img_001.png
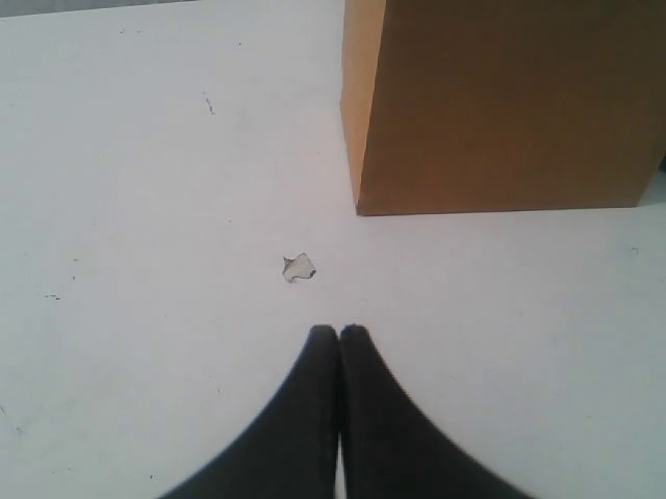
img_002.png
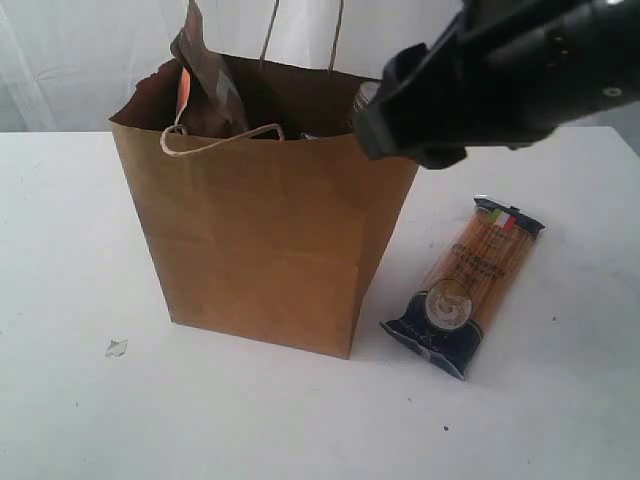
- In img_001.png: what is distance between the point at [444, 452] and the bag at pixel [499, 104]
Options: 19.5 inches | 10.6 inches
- 10.6 inches
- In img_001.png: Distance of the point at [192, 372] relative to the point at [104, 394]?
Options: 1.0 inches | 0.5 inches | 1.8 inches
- 1.8 inches
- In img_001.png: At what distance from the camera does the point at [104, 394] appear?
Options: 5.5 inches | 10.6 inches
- 10.6 inches
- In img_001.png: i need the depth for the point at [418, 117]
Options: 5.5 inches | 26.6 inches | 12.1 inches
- 12.1 inches
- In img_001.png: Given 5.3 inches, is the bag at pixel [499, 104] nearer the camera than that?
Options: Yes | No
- No
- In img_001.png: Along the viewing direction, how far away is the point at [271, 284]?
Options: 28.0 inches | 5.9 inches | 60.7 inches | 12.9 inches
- 12.9 inches
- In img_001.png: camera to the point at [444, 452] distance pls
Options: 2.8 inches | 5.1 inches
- 2.8 inches
